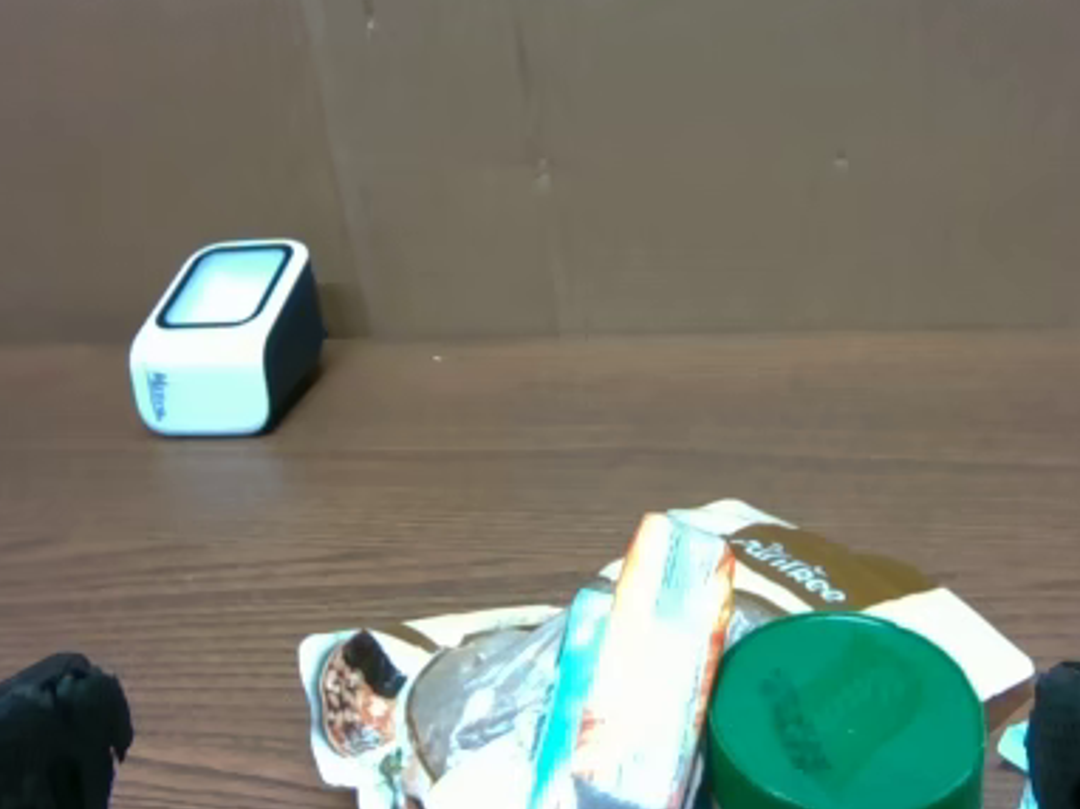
i wonder if the white barcode scanner is wider than 20 centimetres
(1) No
(2) Yes

(1)

what is distance of the green lid to the camera
(1) 33.9 centimetres
(2) 54.6 centimetres
(3) 21.0 centimetres
(4) 88.0 centimetres

(3)

Please report the distance between the lens and the white barcode scanner.
(1) 13.6 centimetres
(2) 21.6 centimetres
(3) 34.3 centimetres
(4) 54.5 centimetres

(4)

Calculate the distance from the white barcode scanner at (224, 349) to the green lid at (846, 736).
(1) 72.4 centimetres
(2) 44.5 centimetres

(2)

